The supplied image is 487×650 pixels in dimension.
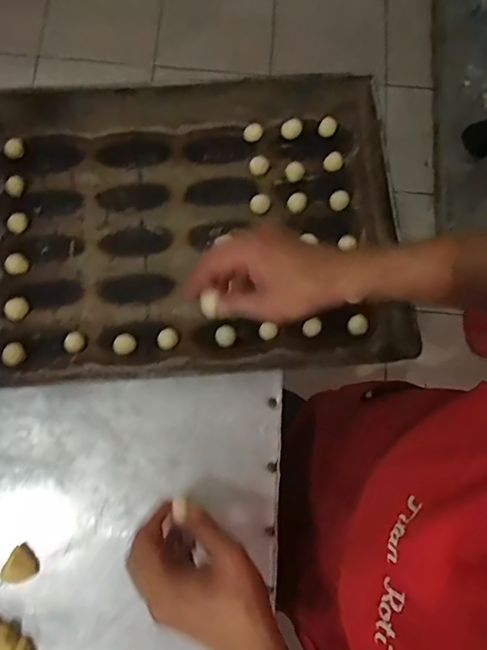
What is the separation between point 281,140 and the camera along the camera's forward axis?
2.134 ft

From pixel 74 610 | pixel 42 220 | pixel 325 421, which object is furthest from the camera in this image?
pixel 325 421

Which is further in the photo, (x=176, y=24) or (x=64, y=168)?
(x=176, y=24)

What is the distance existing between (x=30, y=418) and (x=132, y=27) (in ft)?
6.26

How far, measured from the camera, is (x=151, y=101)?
0.61m

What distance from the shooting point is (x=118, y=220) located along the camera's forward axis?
60.0 cm

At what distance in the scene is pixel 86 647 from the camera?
0.49m

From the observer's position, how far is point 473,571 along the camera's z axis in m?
0.24

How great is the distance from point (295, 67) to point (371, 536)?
2.13 m

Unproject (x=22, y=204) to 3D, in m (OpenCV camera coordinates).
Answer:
(-0.281, -0.154, 0.601)

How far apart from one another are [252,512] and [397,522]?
26.0cm

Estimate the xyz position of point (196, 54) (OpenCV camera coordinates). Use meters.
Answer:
(-0.197, -1.124, 2.028)

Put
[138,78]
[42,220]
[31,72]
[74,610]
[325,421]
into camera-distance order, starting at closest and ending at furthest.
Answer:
1. [74,610]
2. [42,220]
3. [325,421]
4. [31,72]
5. [138,78]

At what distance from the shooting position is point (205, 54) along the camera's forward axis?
202.5 centimetres

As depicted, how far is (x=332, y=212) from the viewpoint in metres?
0.63

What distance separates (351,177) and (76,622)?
609 millimetres

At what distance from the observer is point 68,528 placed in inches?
20.00

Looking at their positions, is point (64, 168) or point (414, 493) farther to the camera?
point (64, 168)

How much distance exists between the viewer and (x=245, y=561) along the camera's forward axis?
1.286 ft

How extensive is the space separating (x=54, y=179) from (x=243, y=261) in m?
0.33

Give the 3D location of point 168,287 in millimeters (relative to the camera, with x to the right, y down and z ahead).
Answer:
(-93, -45, 585)

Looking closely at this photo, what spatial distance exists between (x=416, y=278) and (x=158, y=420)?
30.6 centimetres

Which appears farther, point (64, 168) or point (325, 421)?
point (325, 421)
